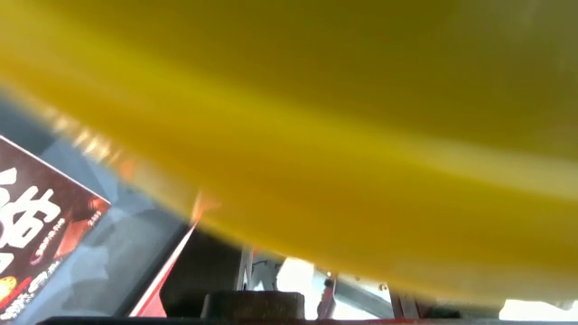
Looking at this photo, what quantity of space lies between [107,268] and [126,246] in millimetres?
18

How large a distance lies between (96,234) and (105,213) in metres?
0.016

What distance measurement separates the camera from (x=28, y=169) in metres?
0.142

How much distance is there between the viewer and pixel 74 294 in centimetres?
19.9

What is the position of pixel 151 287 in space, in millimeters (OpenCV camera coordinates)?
(-98, 89, 212)

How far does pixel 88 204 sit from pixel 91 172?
0.044 m

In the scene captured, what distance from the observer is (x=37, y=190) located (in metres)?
0.152

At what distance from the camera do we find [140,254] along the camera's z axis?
0.217 metres

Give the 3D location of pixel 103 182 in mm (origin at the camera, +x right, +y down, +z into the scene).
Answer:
(-145, 15, 232)

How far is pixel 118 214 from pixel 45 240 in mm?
52

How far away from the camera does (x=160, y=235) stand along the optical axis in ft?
0.737

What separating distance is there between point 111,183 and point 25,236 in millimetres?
78

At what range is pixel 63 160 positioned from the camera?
0.760 feet

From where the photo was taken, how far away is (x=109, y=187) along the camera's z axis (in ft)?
0.760

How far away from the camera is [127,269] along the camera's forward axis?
21.2 cm

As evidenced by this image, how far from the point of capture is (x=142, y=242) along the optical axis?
220mm

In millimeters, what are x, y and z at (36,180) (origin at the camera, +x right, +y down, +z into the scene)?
(-127, 8, 149)
